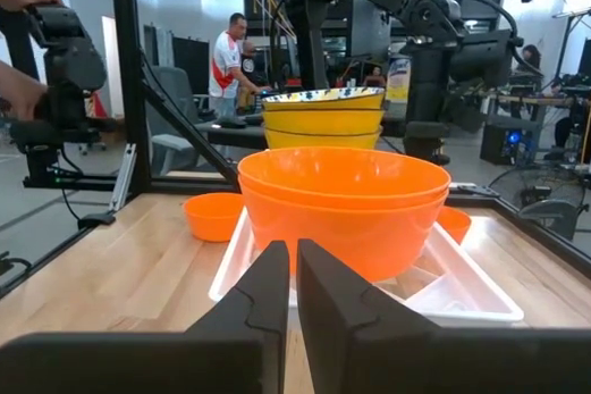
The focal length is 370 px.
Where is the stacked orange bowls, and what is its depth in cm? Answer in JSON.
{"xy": [344, 203], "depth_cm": 16.2}
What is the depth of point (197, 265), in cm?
50.2
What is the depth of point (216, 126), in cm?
128.8
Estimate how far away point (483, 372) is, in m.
0.035
